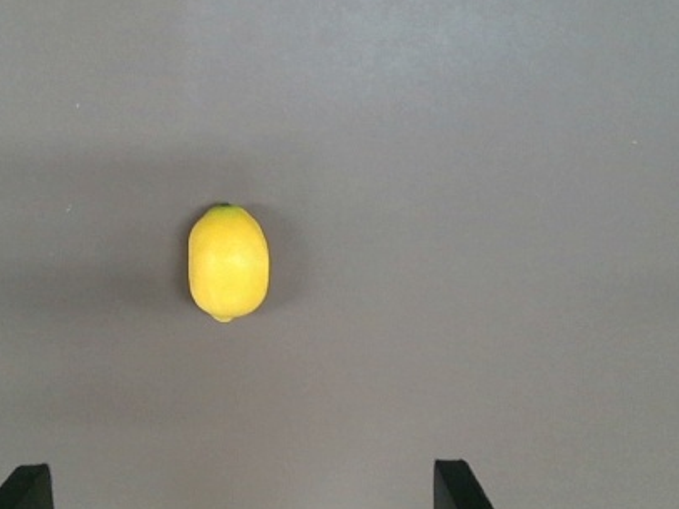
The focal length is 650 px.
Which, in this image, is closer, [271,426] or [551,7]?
[551,7]

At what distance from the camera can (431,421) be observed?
1.912 ft

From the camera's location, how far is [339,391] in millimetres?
566

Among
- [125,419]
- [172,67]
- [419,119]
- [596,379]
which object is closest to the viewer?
[172,67]

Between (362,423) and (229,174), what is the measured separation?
0.25m

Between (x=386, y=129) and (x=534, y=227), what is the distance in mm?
149

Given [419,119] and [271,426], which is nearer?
[419,119]

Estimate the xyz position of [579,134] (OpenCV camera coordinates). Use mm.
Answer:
(190, -96, 527)

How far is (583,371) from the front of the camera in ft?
1.92

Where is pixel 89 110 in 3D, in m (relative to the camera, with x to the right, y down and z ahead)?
(-0.193, -0.111, 0.481)

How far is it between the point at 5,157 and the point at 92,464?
10.91 inches

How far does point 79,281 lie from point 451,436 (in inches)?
13.79

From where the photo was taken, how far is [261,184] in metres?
0.51

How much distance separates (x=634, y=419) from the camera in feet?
1.98

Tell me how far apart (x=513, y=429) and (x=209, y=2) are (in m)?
0.44

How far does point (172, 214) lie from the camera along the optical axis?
0.51 m

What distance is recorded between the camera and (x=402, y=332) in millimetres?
557

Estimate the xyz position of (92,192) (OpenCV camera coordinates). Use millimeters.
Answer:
(-196, -49, 497)

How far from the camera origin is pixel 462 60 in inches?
19.75

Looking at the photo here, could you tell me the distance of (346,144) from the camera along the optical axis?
20.04 inches

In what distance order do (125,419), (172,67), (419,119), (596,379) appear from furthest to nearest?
(596,379), (125,419), (419,119), (172,67)

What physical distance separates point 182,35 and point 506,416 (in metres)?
0.42

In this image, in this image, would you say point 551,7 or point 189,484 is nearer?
point 551,7
